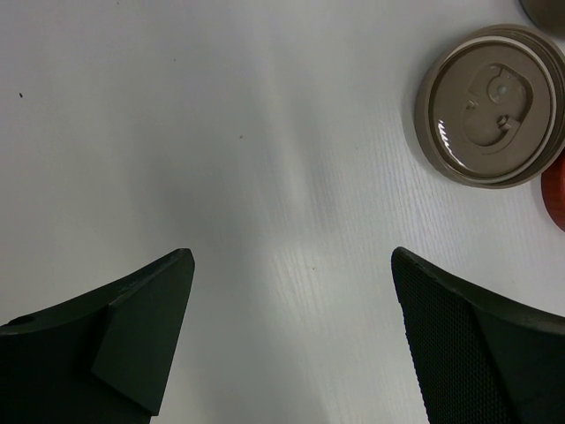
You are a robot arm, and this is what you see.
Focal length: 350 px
* **fingertips to the brown lid @ [491, 99] along approach axis:** 15 cm
* **lateral correction for the brown lid @ [491, 99]:** Right 15 cm
